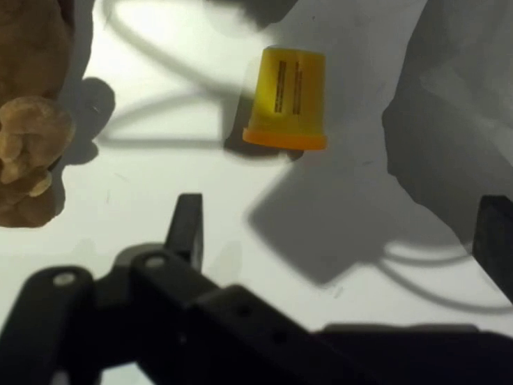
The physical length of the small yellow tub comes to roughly 5.9 cm.
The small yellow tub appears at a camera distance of 30.1 cm.
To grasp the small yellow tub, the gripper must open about 4.2 cm.
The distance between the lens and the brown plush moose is 23.1 cm.
